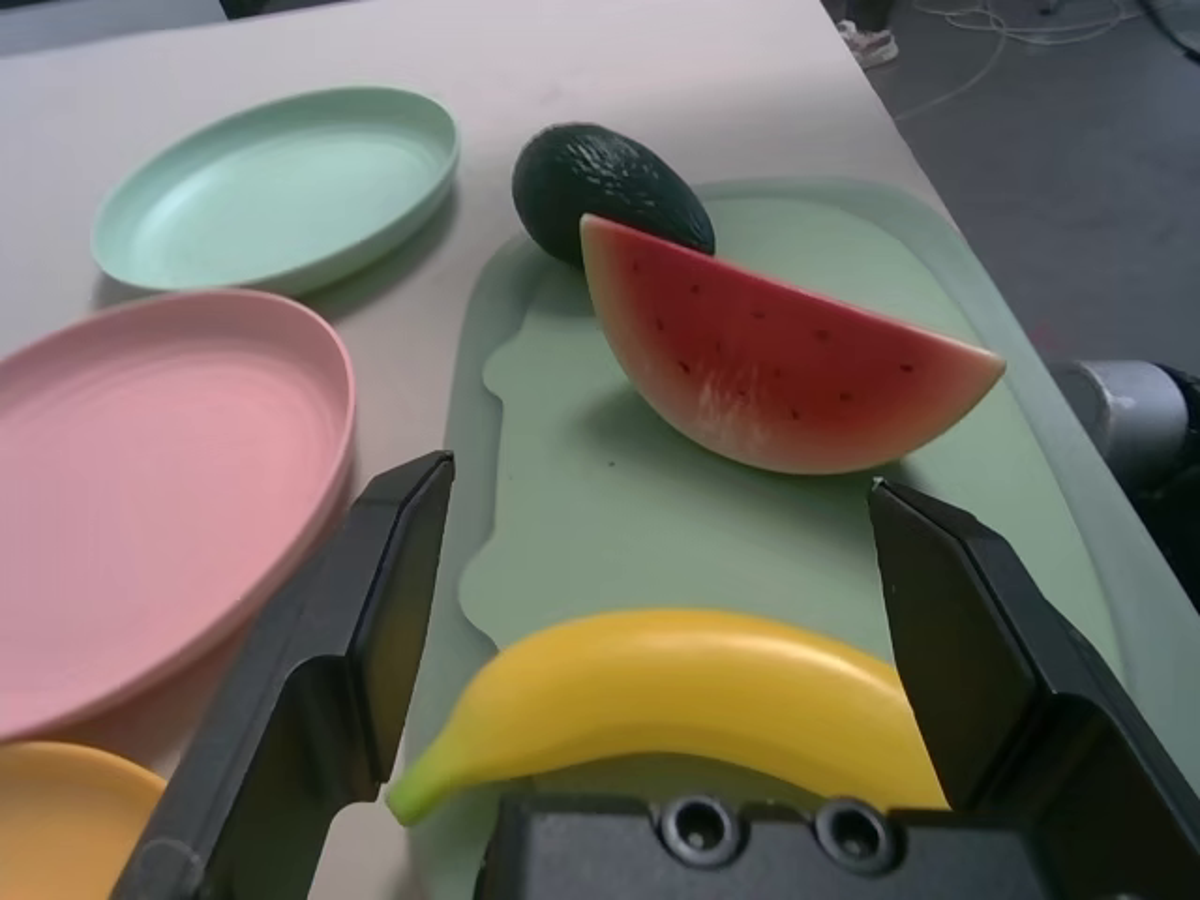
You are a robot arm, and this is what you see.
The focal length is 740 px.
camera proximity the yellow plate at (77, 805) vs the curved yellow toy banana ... The curved yellow toy banana
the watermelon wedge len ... 0.11 m
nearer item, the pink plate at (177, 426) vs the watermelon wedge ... The watermelon wedge
